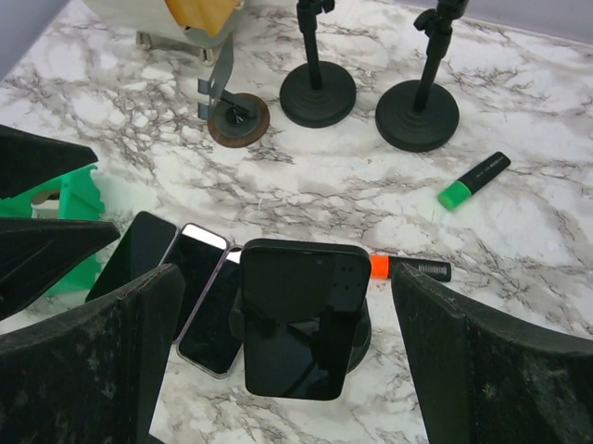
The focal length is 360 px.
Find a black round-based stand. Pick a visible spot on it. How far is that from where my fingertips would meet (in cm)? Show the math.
Where the fingertips would meet: at (285, 272), depth ≈ 14.9 cm
Black round-based stand: at (313, 108), depth ≈ 51.5 cm
Ahead = object depth − fingertip depth = 51.5 − 14.9 = 36.6 cm
Right of the fingertips ≈ 2.6 cm
Down from the fingertips ≈ -18.4 cm
Straight-line distance = √(ahead² + right² + down²) = √(36.6² + 2.6² + (-18.4)²) = 41.0 cm
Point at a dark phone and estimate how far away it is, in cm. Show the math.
Location: (303, 289)
Opposite edges: (244, 316), (356, 324)
Size in the image = √((356 − 244)² + (324 − 316)²) = 112 px
Physical size ≈ 6.7 cm
Depth = focal length × physical size / size in the image = 360 × 6.7 / 112 = 21.5 cm
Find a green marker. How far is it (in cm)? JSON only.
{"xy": [483, 173], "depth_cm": 45.6}
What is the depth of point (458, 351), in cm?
8.7
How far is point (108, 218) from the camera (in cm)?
51.1
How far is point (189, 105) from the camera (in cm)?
56.3
